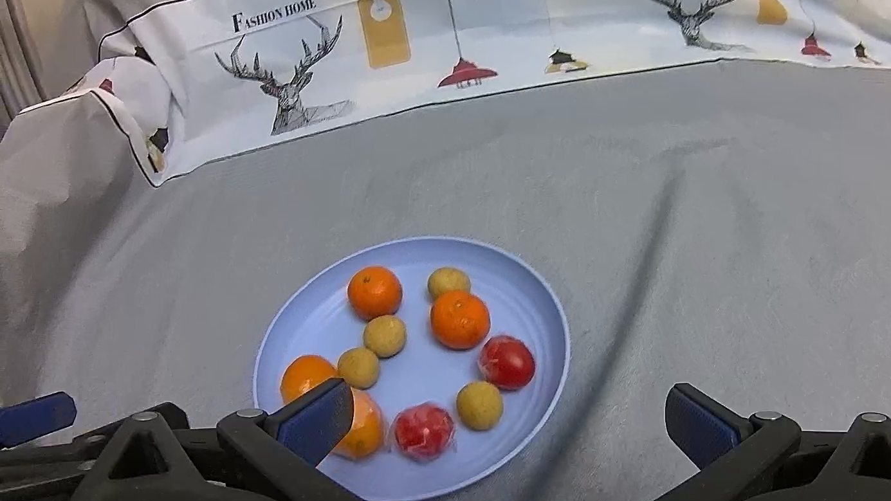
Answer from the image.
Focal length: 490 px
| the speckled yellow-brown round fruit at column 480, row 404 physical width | 2.5 cm |
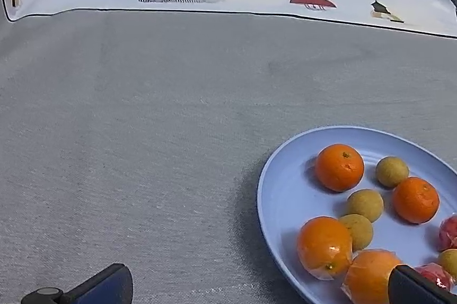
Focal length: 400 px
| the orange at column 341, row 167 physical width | 3.7 cm |
